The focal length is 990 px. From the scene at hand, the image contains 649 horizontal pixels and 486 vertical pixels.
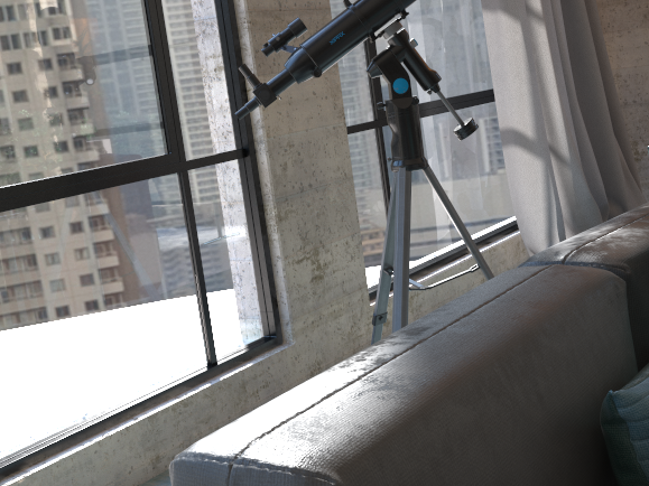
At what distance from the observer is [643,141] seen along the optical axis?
5.29 m

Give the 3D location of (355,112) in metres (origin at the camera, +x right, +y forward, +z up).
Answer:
(0.12, 3.70, 0.49)

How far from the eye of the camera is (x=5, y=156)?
2467 mm

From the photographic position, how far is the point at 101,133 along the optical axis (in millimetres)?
2712

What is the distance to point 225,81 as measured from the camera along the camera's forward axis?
312 cm

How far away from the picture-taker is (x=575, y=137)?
4.57m

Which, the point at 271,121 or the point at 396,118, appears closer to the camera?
the point at 396,118

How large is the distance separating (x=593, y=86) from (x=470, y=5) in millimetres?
747

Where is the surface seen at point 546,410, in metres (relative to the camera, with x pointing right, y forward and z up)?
(0.26, 1.17, -0.20)

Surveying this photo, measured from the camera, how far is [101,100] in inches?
107

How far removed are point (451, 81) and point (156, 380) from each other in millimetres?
2068

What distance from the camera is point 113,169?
274 centimetres

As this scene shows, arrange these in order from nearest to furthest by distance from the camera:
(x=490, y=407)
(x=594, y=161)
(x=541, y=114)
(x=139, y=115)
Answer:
(x=490, y=407)
(x=139, y=115)
(x=541, y=114)
(x=594, y=161)

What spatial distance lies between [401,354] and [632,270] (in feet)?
1.83

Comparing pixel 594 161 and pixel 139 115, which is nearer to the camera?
pixel 139 115

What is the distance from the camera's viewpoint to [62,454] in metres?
2.55

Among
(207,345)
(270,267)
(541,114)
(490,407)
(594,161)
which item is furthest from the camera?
(594,161)

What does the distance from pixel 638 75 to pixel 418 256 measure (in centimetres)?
200

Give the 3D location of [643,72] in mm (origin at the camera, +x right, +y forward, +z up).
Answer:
(1701, 5209, 909)

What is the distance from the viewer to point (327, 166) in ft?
11.2

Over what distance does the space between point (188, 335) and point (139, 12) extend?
951 mm

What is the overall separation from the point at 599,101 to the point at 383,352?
380 centimetres

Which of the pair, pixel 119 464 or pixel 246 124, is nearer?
pixel 119 464
